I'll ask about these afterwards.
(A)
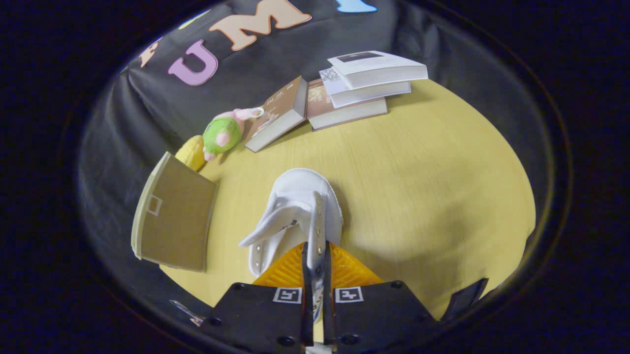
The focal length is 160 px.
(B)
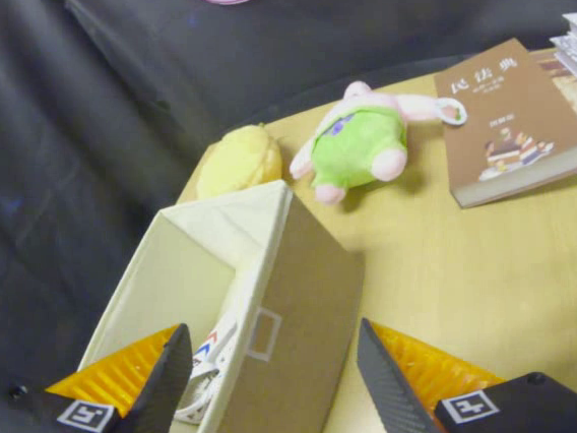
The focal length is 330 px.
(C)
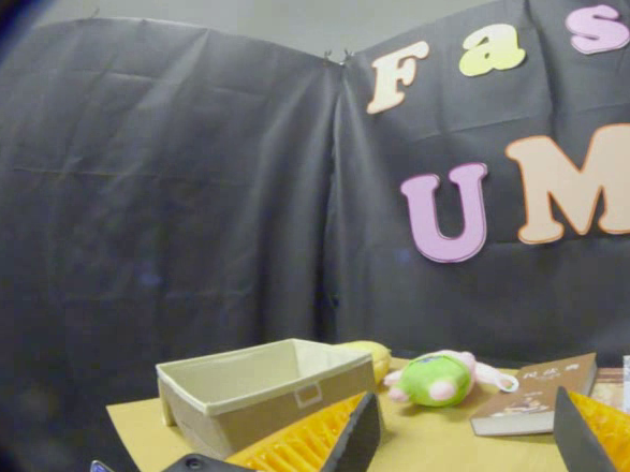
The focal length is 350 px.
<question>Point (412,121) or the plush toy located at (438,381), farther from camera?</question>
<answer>point (412,121)</answer>
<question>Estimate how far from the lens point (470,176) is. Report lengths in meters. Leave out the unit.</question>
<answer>0.970</answer>
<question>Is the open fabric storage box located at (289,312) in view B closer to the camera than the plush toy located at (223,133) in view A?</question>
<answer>yes</answer>
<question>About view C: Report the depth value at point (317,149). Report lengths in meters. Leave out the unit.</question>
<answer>1.453</answer>
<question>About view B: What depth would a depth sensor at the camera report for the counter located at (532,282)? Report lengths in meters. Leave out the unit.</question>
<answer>0.260</answer>
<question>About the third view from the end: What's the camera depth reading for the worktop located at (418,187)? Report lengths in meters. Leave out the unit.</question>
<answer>0.191</answer>
